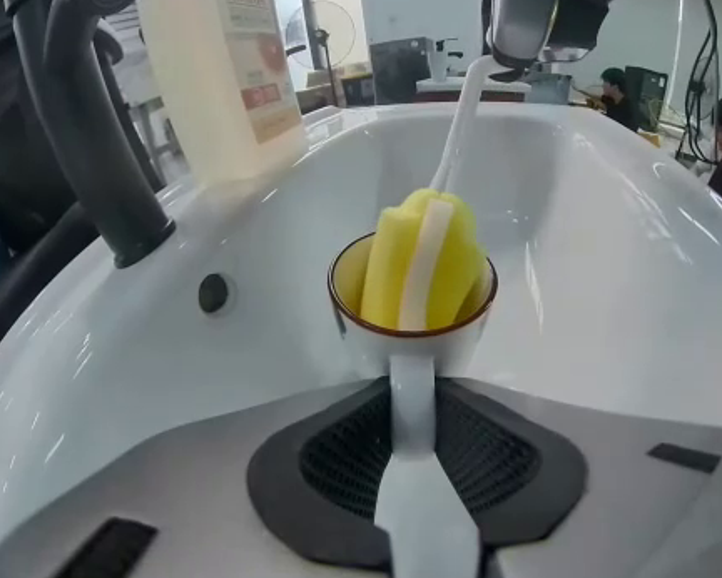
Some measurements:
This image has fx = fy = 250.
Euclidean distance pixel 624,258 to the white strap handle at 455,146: 0.12 m.
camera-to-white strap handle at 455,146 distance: 0.10 m.
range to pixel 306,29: 2.42 m.
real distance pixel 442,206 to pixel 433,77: 1.08 m.
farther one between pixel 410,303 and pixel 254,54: Pixel 254,54.
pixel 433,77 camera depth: 0.77 m.
